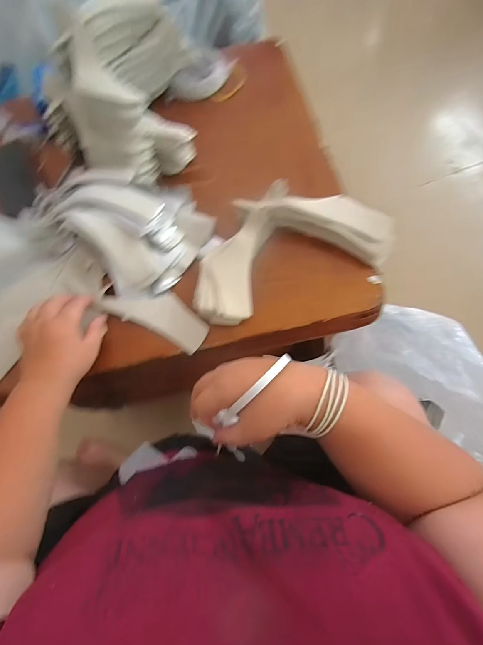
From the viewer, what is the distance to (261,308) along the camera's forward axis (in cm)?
42.5

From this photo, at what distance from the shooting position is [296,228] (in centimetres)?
44.8

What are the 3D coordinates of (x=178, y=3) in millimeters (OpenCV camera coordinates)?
(-173, -877, 816)

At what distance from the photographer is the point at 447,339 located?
0.589 metres

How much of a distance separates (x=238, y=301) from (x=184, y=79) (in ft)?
1.502

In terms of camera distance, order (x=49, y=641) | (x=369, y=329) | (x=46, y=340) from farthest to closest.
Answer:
(x=369, y=329)
(x=46, y=340)
(x=49, y=641)

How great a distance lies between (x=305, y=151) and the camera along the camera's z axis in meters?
0.501

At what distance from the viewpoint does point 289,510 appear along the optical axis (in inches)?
8.99

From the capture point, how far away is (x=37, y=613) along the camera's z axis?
164 mm

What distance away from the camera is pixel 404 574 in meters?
0.182

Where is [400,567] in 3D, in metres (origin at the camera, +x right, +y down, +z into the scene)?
(0.099, 0.153, 0.185)

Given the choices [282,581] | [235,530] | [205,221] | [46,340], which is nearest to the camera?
[282,581]

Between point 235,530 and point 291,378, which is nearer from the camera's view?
point 235,530

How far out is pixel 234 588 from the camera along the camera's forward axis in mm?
184

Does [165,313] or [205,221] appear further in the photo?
[205,221]

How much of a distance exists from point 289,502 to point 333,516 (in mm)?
39

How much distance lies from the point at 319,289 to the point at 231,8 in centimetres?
105.3

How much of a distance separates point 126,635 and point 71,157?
65.9cm

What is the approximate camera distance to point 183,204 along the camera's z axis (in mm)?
489

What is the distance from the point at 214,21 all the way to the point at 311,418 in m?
1.206

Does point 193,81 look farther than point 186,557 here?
Yes

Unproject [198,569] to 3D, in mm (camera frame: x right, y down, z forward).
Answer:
(-28, 161, 193)

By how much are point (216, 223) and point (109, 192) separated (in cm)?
16.2
